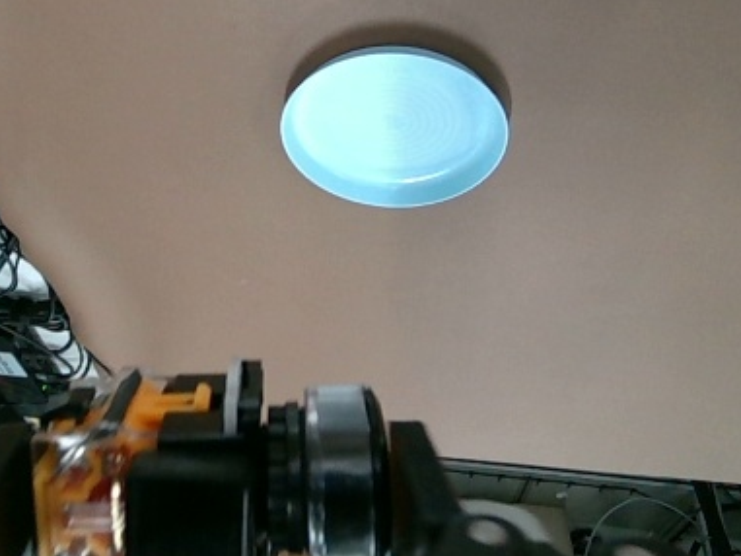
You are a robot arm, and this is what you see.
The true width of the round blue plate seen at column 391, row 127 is 19.0 cm.
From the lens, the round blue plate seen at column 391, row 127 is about 65.0 cm away.
